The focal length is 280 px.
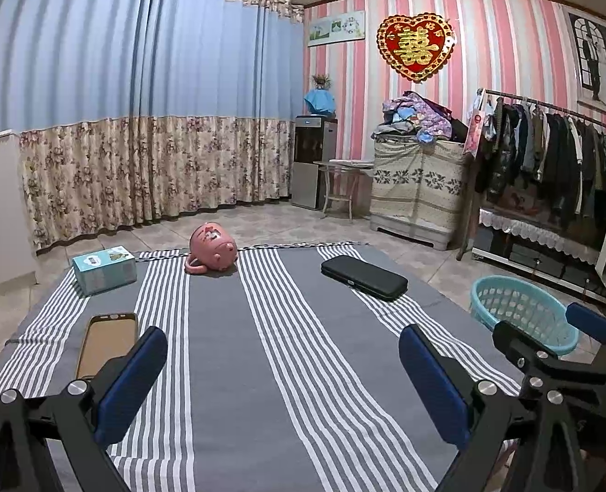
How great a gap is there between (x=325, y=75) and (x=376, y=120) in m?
0.87

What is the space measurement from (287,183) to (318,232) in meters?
1.20

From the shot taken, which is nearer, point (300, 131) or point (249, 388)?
point (249, 388)

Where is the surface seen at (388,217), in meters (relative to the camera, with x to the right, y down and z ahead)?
(0.744, -0.248, 2.382)

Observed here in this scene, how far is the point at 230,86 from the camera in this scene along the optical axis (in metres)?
2.44

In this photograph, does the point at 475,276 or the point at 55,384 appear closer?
the point at 55,384

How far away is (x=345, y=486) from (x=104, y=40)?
271.8 centimetres

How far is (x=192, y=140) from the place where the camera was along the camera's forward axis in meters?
2.37

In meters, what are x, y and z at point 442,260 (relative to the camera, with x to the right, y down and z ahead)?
(1.051, 0.108, 1.947)

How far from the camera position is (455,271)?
1.77 meters

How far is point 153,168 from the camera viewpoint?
2149 mm

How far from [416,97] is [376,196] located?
0.97 meters

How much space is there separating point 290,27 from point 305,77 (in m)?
0.70

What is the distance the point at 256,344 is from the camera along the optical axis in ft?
1.08

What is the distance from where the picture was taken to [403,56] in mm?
2260

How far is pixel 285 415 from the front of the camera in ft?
0.76

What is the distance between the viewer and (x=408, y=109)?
2.06 m

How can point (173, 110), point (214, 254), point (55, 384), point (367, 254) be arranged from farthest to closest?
1. point (173, 110)
2. point (367, 254)
3. point (214, 254)
4. point (55, 384)

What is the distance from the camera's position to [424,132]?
195.1 centimetres

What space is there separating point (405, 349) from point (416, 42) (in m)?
3.09

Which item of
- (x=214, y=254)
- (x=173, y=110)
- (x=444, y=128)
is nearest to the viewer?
(x=214, y=254)

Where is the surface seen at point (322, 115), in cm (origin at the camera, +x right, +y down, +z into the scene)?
(22.8, -140.6, 283.7)

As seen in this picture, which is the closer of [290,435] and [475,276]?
[290,435]
